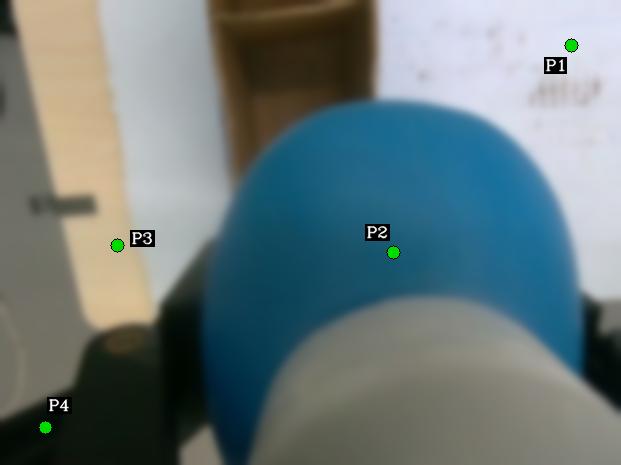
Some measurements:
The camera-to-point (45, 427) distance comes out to 8 centimetres.
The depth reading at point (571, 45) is 40 centimetres.
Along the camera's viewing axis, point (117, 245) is 47 centimetres out.
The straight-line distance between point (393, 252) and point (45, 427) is 7 centimetres.
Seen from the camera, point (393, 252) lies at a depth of 8 centimetres.
